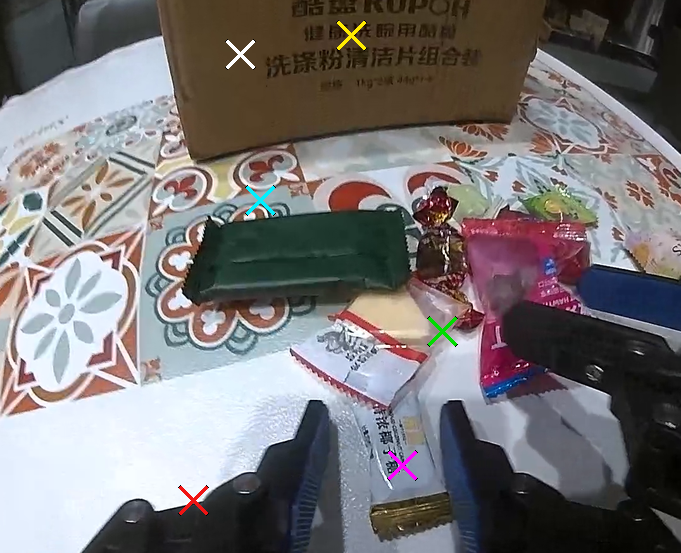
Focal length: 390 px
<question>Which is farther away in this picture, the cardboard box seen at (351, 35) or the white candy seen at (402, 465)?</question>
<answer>The cardboard box</answer>
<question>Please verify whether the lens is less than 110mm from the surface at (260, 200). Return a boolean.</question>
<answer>False</answer>
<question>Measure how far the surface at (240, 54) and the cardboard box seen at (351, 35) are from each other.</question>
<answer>60mm</answer>
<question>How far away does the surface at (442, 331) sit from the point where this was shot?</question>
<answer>142mm</answer>
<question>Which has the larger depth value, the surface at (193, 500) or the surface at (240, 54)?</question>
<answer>The surface at (240, 54)</answer>
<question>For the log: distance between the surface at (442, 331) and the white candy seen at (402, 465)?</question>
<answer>53mm</answer>
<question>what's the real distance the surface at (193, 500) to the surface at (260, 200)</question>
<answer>148mm</answer>
